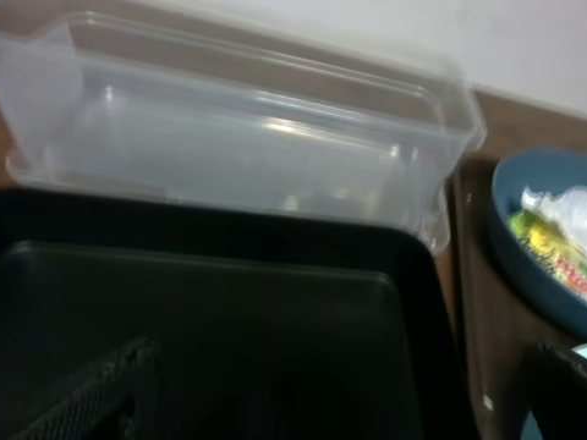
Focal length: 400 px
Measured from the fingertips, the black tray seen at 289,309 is fifteen centimetres away.
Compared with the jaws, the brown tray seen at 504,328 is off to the right.
